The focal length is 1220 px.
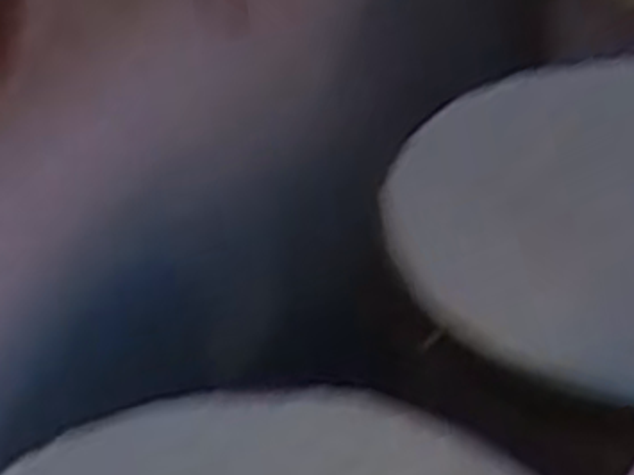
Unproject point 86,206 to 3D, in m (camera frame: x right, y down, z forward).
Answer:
(-0.193, -0.027, 1.024)

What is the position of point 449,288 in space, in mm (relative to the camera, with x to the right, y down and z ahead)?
(82, 31, 760)

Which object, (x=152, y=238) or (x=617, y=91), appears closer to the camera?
(x=617, y=91)

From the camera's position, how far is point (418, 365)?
72.6 cm

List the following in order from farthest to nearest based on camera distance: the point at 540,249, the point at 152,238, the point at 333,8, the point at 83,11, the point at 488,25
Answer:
the point at 488,25
the point at 333,8
the point at 152,238
the point at 83,11
the point at 540,249

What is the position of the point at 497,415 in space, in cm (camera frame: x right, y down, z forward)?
(9.9, 9.7, 68.2)

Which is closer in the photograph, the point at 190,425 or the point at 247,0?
the point at 190,425

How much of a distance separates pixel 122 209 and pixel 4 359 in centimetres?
18.8

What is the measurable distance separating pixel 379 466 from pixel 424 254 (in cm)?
18.3

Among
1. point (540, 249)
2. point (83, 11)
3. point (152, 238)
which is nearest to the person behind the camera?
point (540, 249)

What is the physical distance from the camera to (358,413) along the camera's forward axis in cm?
67.6

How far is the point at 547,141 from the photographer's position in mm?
883

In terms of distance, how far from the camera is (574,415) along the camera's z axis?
2.227 ft

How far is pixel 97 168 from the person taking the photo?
3.359 ft

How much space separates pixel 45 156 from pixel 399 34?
20.83 inches

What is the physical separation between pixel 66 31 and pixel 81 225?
0.583ft

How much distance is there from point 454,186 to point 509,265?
84 millimetres

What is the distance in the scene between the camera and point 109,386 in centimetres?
105.5

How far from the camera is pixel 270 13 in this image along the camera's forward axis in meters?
1.19

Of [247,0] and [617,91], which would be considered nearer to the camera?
[617,91]

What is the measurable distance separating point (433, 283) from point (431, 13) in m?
0.70

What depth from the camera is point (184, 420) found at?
685 mm

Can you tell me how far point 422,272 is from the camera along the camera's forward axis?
2.538 feet
